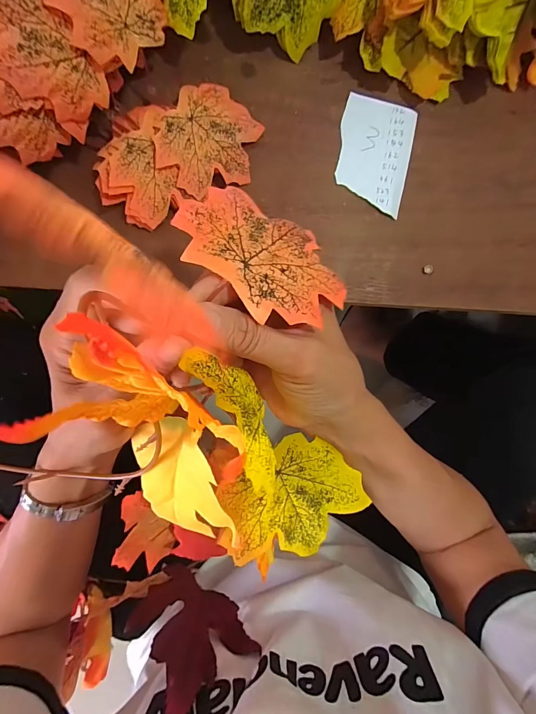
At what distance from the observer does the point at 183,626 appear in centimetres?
23.9

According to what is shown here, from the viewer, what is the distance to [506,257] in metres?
0.333

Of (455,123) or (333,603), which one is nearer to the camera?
(333,603)

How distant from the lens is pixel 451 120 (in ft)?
1.075

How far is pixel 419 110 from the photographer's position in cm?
32.1

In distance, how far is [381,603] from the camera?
253 millimetres

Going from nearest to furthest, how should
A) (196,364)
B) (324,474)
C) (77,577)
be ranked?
(196,364) < (324,474) < (77,577)

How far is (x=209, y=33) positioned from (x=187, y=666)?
0.480 meters

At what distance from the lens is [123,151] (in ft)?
0.886

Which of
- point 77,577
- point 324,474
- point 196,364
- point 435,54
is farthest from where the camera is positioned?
point 435,54

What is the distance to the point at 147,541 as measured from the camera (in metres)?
0.265

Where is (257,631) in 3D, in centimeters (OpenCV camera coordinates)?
(-0.8, 20.1, 25.7)

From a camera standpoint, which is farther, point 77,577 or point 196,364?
point 77,577

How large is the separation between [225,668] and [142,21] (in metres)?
0.449

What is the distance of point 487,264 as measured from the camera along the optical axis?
332 mm

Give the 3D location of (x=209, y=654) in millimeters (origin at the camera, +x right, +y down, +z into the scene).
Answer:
(-39, 197, 233)

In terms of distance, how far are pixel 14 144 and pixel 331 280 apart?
0.237 meters

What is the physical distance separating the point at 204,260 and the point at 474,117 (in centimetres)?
33.5

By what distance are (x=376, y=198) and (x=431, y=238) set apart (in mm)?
66

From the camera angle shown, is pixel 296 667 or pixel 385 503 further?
pixel 385 503

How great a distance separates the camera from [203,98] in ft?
0.928

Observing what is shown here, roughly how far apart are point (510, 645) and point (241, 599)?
0.604ft

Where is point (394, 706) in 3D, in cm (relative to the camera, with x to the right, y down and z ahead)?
(6.8, 18.8, 18.9)
